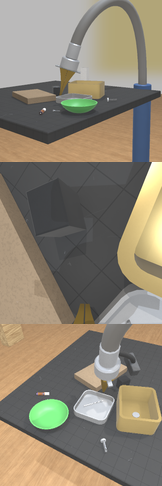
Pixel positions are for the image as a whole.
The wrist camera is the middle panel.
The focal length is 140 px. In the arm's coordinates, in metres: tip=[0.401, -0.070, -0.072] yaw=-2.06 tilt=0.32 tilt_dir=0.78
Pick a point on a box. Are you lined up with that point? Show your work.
Box: at (11, 262)
Where the gripper would land: (89, 298)
Gap right in the picture ≈ -0.075 m
Gap up in the picture ≈ 0.032 m
Picture right, in the arm's axes = (cos(yaw), sin(yaw)) = (cos(-2.06), sin(-2.06)) = (-0.470, -0.883)
Picture up, in the arm's axes = (-sin(yaw), cos(yaw)) = (0.883, -0.470)
Move = gap right × picture right + gap up × picture up = -0.075 × (-0.470, -0.883) + 0.032 × (0.883, -0.470) = (0.064, 0.051) m
Goal = tip + move = (0.401, -0.070) + (0.064, 0.051) = (0.465, -0.019) m
Distance to move = √(0.064² + 0.051²) = 0.082 m
Lined up (within 0.02 m)? 0.082 ≥ 0.02, so no
